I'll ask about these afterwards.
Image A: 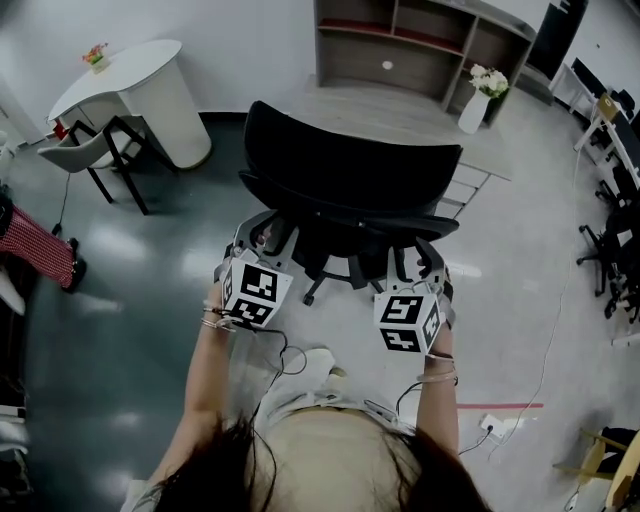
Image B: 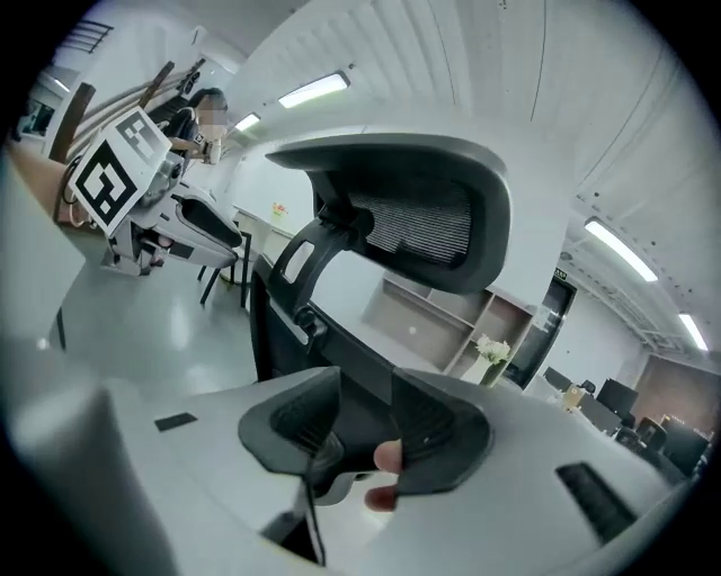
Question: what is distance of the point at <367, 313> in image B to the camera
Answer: 1147 millimeters

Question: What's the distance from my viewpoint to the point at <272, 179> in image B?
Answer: 2084 millimeters

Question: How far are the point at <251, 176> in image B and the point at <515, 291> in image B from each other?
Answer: 4073 millimeters

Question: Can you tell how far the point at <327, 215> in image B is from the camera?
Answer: 186 millimeters

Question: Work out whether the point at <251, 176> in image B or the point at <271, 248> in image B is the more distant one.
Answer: the point at <251, 176> in image B

